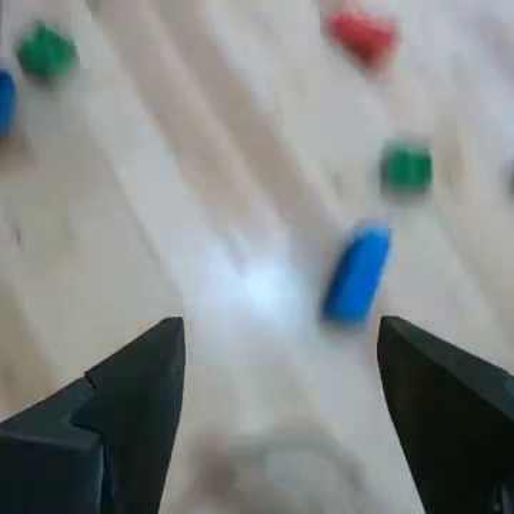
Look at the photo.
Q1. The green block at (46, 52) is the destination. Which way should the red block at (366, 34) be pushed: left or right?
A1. left

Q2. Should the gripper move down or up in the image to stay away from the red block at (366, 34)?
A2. down

